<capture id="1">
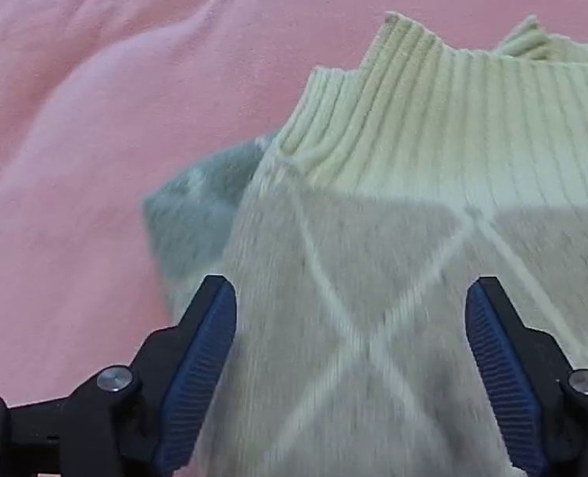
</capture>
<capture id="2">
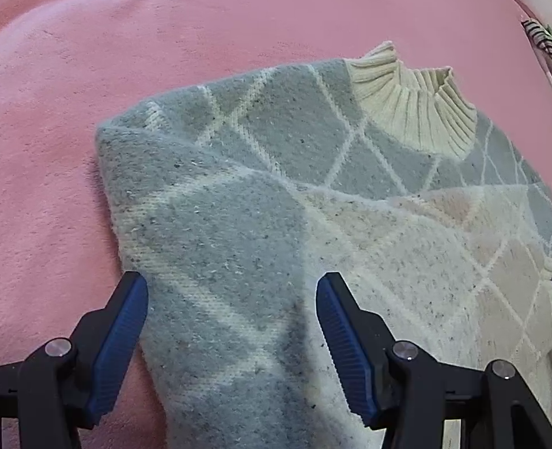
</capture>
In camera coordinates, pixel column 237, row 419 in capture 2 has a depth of 0.108 m.
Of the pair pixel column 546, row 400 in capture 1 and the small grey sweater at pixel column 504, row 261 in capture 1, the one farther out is the small grey sweater at pixel column 504, row 261 in capture 1.
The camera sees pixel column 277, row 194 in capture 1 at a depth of 0.169 m.
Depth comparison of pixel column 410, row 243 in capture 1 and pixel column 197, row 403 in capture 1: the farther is pixel column 410, row 243 in capture 1.
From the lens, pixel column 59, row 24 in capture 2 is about 0.156 m away.
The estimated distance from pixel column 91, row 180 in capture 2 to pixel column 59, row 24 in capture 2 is 0.110 m.
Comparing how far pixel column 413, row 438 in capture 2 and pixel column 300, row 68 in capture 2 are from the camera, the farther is pixel column 300, row 68 in capture 2.
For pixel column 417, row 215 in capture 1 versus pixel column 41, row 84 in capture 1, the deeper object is pixel column 41, row 84 in capture 1.
